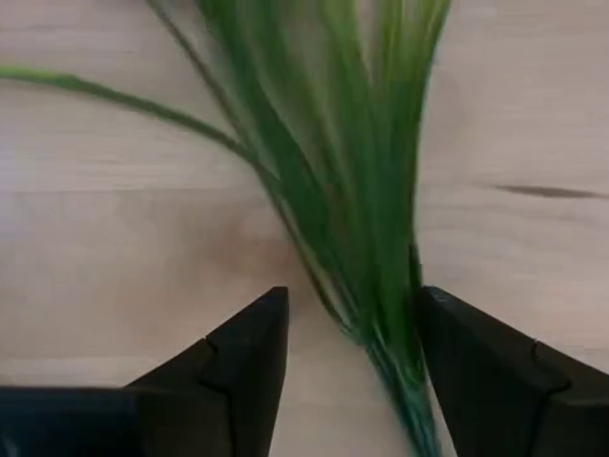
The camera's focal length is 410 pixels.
From this vantage point, how far off is the blue flowers @ <338, 166>? Measure in inches. Round it. Format: JSON
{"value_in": 4}
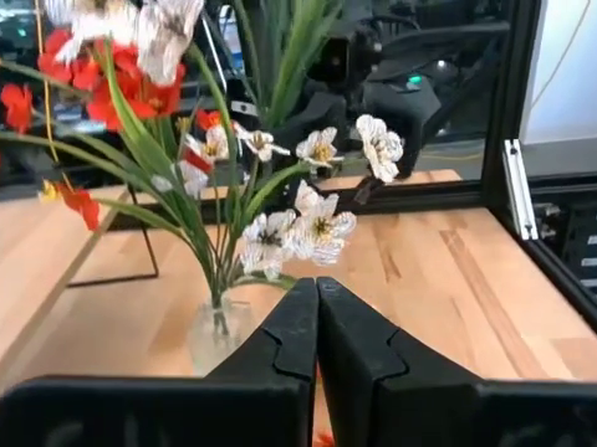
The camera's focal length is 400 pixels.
From this vantage point, how far off is the spot at <486, 371>? Measure in inches. Round it. Format: JSON
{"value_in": 15}
